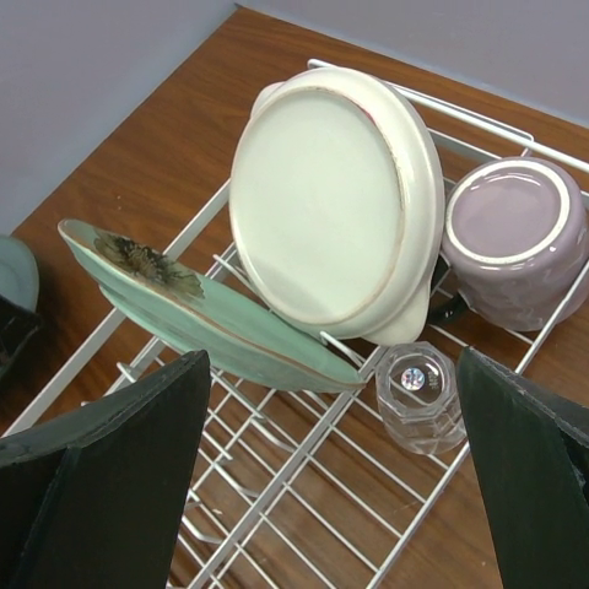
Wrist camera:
Q: Which way should the purple cup slide to reach the farther side edge of the photo, right or left? Return JSON.
A: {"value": "left"}
Q: Which direction, left or right, would a camera pan that heads away from the purple cup? Return JSON.
A: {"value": "left"}
